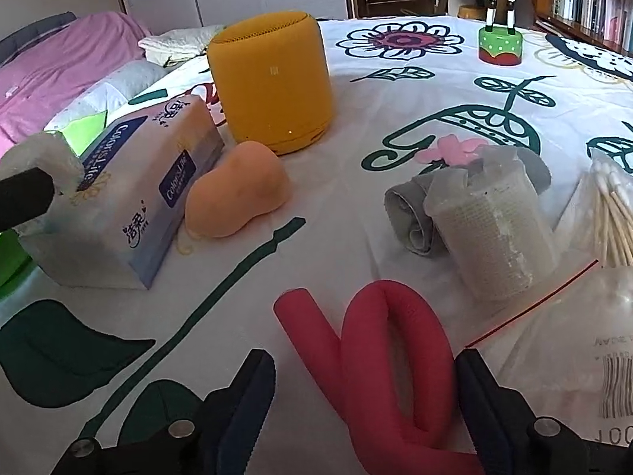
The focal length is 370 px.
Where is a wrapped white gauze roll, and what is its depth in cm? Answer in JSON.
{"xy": [493, 229], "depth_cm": 11.2}
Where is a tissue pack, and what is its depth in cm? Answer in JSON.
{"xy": [139, 198], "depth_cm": 15.2}
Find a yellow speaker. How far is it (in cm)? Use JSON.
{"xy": [273, 79], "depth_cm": 17.9}
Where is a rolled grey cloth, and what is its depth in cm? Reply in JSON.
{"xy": [413, 211], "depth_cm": 15.1}
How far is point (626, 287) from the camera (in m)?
0.113
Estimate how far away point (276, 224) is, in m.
0.181
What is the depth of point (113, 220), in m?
0.135
